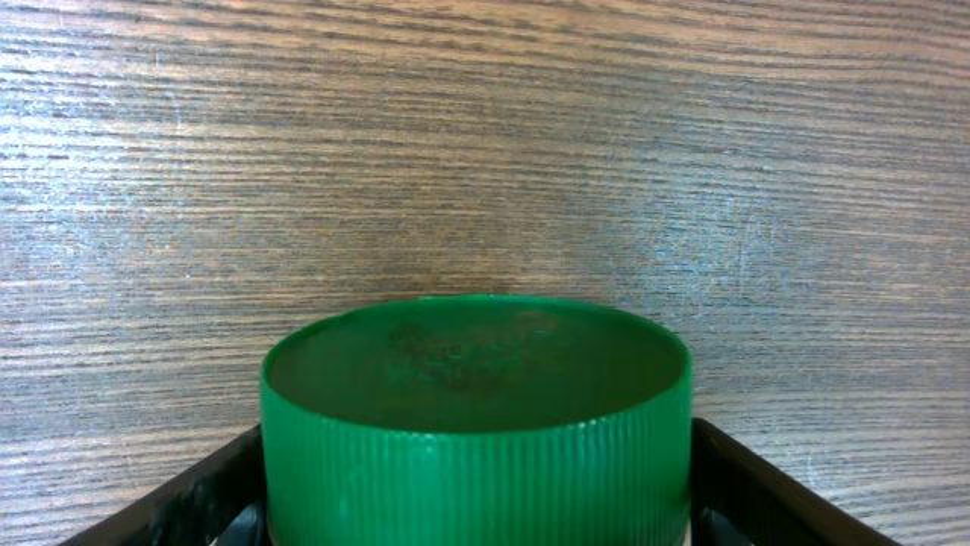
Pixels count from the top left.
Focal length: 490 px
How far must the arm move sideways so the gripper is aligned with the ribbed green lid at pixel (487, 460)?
0.1 centimeters right
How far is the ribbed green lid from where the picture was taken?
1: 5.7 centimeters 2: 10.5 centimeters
1
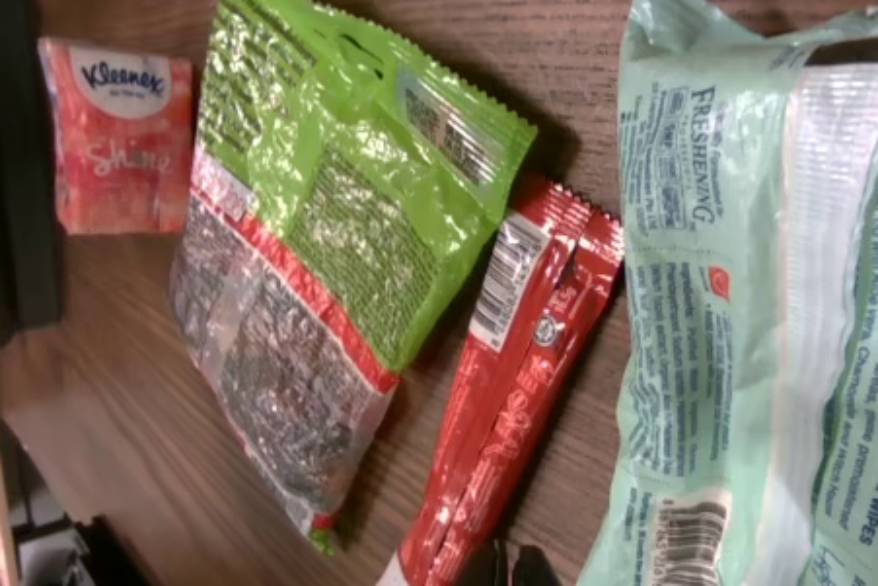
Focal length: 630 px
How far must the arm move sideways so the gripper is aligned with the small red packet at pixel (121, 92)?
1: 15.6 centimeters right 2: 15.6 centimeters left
2
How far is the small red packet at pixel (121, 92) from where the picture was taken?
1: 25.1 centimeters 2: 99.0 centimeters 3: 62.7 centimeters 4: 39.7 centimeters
1
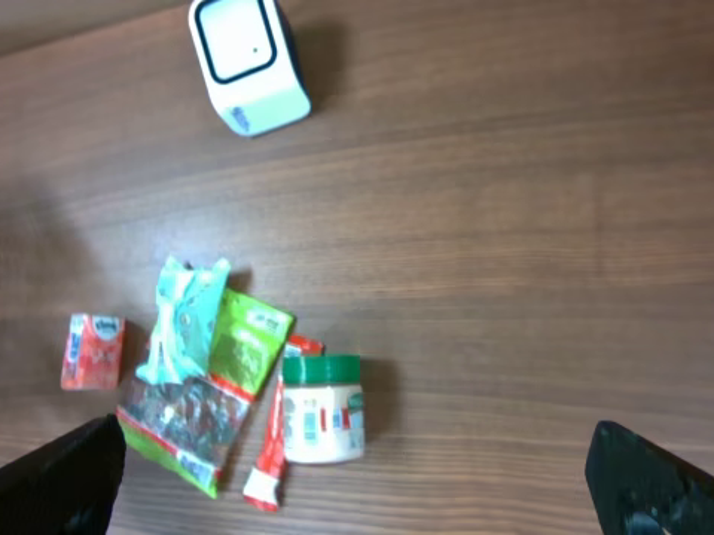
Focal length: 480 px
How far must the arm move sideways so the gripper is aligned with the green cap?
2.0 centimeters left
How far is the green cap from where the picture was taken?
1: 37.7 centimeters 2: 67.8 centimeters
1
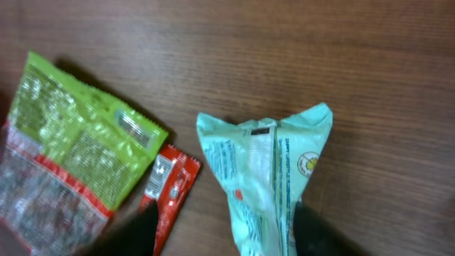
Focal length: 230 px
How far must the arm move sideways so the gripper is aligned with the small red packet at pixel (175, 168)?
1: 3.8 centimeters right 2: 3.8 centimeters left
2
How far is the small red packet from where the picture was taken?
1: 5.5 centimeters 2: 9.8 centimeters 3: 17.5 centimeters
3
